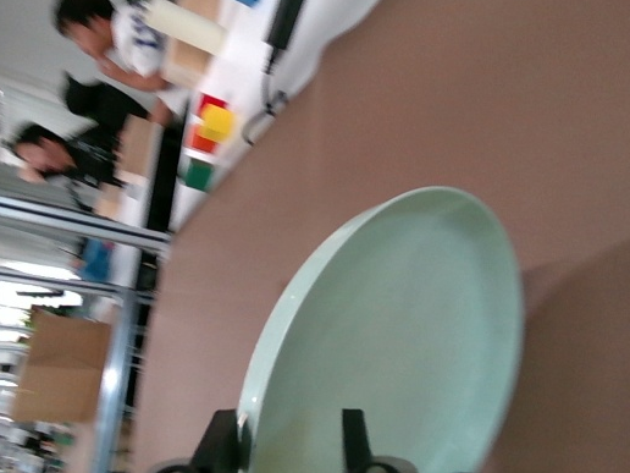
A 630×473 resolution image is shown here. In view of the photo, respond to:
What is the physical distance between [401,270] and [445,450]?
94mm

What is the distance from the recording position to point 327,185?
1.645 ft

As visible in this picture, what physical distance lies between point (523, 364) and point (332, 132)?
1.108 ft

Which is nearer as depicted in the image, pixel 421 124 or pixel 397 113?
pixel 421 124

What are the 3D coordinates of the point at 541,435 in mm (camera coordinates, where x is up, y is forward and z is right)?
(-102, 235, 116)

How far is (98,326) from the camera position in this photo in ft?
6.08

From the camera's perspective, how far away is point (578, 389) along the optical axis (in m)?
0.23

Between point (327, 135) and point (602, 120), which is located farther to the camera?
point (327, 135)

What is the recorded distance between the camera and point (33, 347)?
1673 mm

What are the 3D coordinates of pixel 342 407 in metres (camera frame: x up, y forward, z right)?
(-0.068, 0.186, 0.011)

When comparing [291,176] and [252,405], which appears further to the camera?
[291,176]

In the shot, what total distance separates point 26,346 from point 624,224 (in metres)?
1.90

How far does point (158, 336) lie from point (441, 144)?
83.8 centimetres

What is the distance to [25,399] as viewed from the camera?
1682 mm

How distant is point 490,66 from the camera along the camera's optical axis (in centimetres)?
33.4

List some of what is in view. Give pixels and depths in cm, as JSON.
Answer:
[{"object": "green plate", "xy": [404, 323], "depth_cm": 20.2}]

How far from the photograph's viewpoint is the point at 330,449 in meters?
0.18

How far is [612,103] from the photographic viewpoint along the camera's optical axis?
0.25 m
